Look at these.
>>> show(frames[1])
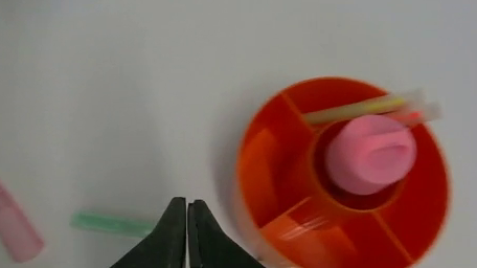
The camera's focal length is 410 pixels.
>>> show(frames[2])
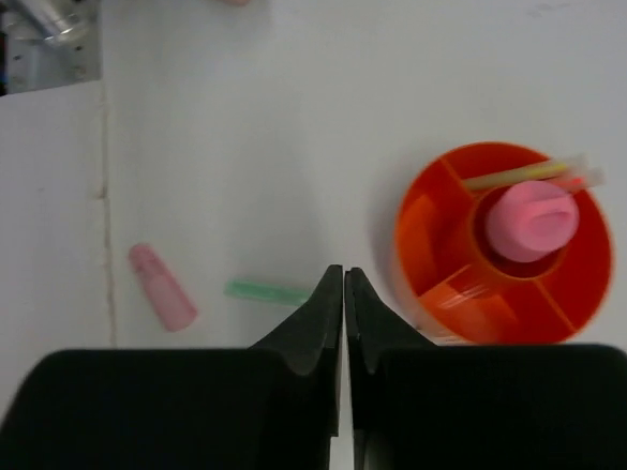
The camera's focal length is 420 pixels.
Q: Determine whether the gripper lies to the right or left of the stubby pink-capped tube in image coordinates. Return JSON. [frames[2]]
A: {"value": "right"}
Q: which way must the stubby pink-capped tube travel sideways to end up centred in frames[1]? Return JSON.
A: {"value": "right"}
